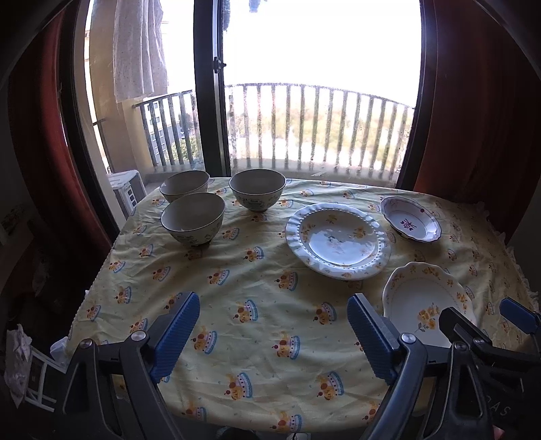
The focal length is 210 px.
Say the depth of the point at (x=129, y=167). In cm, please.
Estimated at 202.2 centimetres.
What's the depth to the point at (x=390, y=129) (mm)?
I'd say 630 millimetres.
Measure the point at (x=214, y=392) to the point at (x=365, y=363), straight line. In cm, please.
approx 20.4 centimetres
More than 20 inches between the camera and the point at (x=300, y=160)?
yes
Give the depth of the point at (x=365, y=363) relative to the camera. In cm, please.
Maybe 22.8 centimetres.
